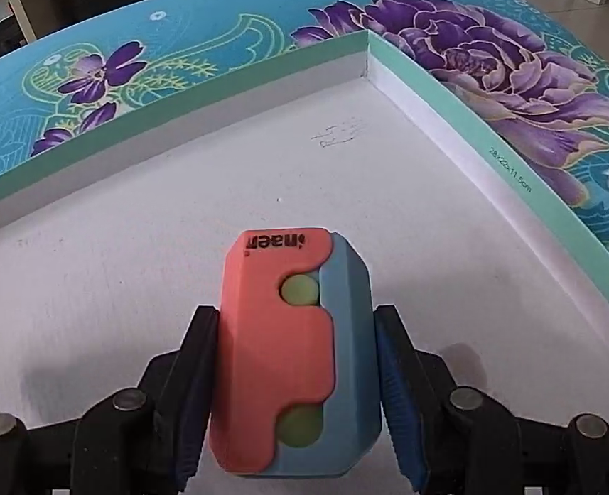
> Depth to the pink-blue case at pixel column 287, row 358, please. [mm] Format: JSON
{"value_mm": 104}
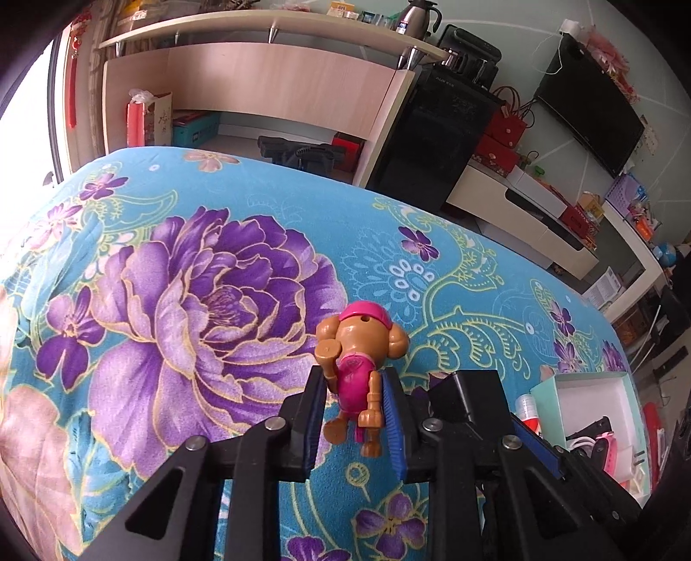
> Depth to the toy dog at pixel column 356, row 345, please. [mm] Format: JSON
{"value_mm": 128}
